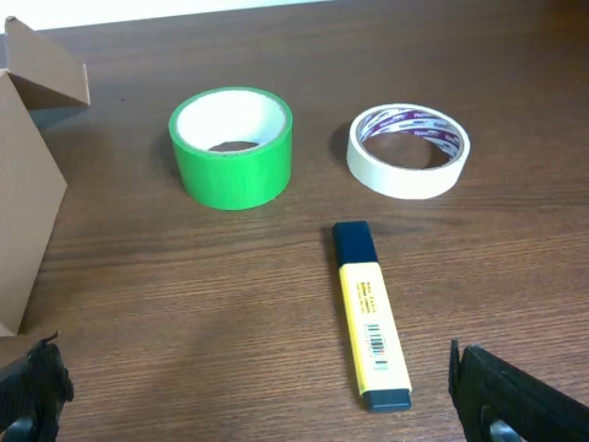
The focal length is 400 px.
<question>The spot at x=46, y=204 closer than 0.4 m to the lens? Yes or no?</question>
<answer>Yes</answer>
<question>Looking at this photo, what's the depth of the spot at x=79, y=305? Measure in m.</question>
<answer>0.239</answer>
<question>How far off is the spot at x=93, y=163 from whoever took this picture? Measure in m.</question>
<answer>0.328</answer>
